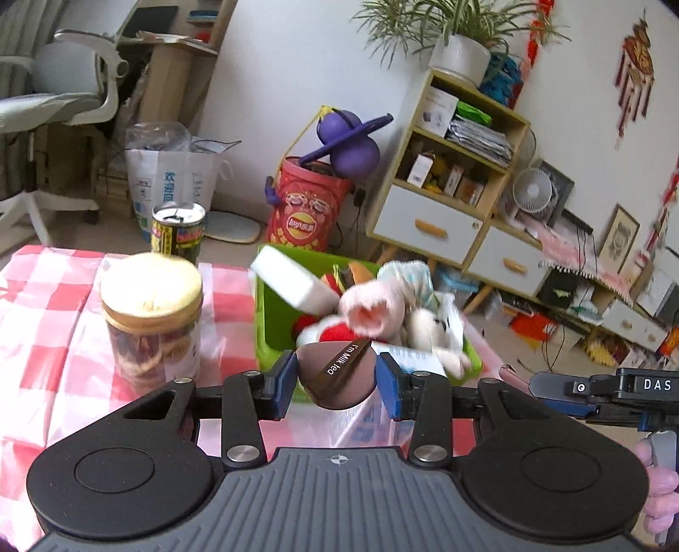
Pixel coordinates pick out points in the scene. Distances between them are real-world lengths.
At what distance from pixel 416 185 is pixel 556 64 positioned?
976 mm

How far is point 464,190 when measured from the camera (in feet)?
3.62

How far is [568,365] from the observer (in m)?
1.20

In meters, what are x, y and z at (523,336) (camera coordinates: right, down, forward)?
(0.852, 0.232, 1.277)

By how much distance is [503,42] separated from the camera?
80.8 centimetres

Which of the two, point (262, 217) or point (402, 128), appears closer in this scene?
point (402, 128)

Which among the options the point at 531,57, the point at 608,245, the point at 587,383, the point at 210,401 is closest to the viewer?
the point at 210,401

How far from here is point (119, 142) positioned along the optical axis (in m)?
0.86

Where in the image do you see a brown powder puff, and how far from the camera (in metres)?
(338, 376), 0.154 metres

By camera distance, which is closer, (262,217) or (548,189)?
(548,189)

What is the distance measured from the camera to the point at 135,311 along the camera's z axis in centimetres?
17.8

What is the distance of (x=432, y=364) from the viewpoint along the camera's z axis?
0.780 feet

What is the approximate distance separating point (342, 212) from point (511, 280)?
28.98 inches

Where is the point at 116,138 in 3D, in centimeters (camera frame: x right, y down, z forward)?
(-81.9, -54.5, 86.2)

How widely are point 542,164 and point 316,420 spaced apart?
4.686 ft

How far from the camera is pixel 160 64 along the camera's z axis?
787 mm

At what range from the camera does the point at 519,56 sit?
900 mm

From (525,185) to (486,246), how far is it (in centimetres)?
32.4
